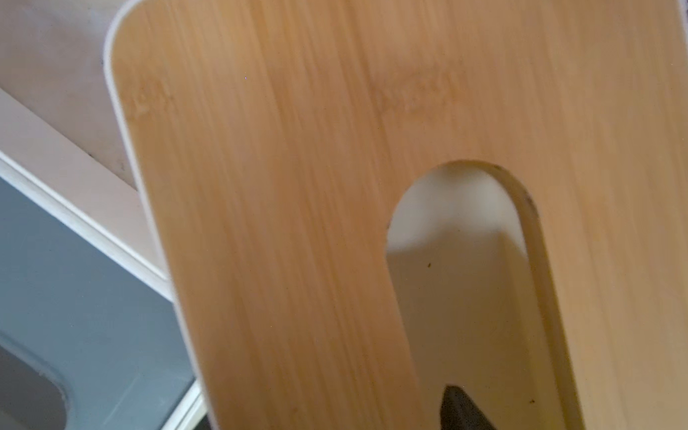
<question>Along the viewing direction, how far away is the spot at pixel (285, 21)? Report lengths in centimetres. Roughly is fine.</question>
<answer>~8cm</answer>
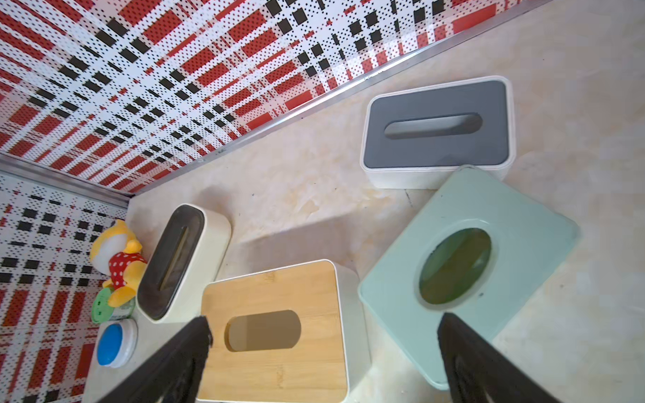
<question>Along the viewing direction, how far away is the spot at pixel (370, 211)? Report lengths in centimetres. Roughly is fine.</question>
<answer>~38cm</answer>
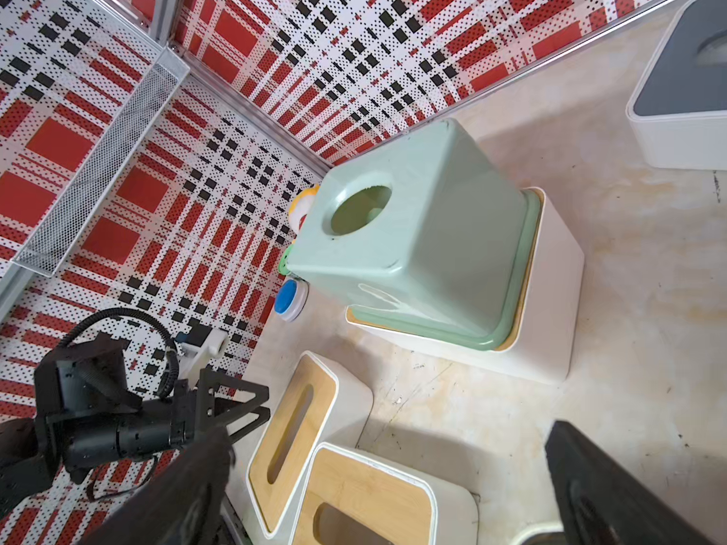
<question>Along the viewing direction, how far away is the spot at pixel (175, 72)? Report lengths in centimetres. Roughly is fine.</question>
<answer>~69cm</answer>
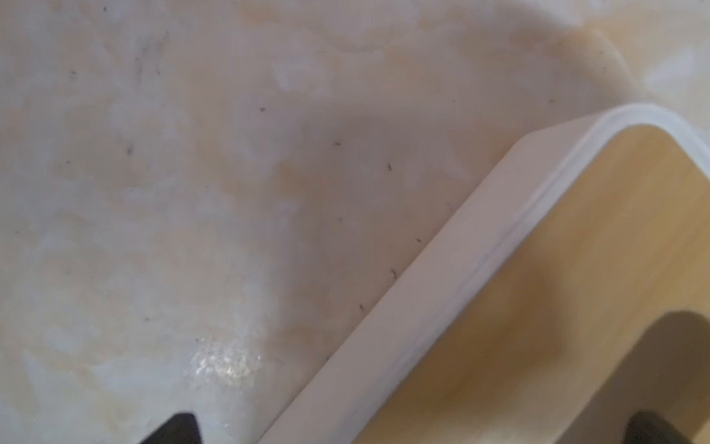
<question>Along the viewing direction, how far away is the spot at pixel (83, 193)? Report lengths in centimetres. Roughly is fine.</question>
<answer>~17cm</answer>
